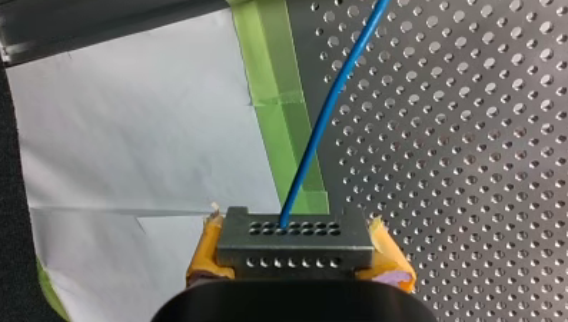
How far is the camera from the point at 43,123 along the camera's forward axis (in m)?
0.50

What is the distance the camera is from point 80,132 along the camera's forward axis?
19.14 inches

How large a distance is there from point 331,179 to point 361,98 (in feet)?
0.28

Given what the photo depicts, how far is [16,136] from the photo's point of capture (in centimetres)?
51.1

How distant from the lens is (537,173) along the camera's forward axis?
366 millimetres

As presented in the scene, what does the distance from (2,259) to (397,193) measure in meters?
0.49

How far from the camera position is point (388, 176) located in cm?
40.6

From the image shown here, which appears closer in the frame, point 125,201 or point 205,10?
point 205,10

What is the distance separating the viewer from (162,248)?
520 mm

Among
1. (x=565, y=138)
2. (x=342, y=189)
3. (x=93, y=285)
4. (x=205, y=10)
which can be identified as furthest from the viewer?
(x=93, y=285)

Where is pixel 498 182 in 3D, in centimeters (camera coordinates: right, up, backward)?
(18.8, -1.9, -37.7)

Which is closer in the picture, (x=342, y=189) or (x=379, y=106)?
(x=379, y=106)

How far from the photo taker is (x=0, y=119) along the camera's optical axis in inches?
19.30

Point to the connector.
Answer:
[295, 238]

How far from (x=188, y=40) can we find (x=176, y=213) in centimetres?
19.5

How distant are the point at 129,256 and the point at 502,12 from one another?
1.575ft

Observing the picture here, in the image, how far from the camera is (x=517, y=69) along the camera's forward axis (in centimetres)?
34.0

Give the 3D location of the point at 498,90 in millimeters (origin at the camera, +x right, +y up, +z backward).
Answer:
(173, 56, -349)
